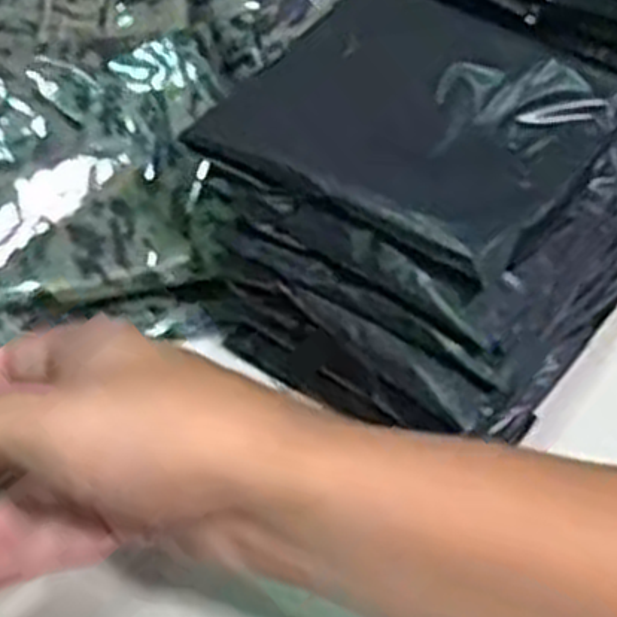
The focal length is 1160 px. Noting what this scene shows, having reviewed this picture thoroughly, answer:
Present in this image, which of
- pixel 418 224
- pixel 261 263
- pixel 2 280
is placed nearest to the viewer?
pixel 418 224

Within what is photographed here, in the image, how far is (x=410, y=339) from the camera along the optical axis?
438 mm

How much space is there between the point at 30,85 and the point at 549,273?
0.26 metres

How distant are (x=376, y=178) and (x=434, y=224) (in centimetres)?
3.1

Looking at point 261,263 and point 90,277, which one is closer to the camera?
point 261,263

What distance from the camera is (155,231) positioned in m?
0.52

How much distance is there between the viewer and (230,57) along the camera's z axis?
1.901ft

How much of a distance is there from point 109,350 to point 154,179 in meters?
0.14

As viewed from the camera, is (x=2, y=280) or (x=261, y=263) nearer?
(x=261, y=263)

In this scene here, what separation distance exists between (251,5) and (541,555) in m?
0.35

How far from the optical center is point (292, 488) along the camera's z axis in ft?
1.17

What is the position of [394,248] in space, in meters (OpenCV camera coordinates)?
(0.031, -0.022, 0.420)

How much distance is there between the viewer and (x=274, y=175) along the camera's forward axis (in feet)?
1.43

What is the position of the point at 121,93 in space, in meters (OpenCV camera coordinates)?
(-0.087, -0.100, 0.541)

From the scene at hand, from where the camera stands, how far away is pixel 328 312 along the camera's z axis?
45.7 centimetres

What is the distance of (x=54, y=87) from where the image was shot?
0.54 m

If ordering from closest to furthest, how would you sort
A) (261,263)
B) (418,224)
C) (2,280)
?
(418,224) < (261,263) < (2,280)

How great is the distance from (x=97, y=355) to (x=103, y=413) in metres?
0.04

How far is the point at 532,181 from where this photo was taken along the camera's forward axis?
0.43 meters

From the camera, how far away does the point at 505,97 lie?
452 millimetres

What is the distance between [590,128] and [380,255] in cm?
10.1

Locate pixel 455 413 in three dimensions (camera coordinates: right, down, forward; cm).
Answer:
(5.5, 3.8, 43.8)

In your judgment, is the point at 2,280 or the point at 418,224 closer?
the point at 418,224
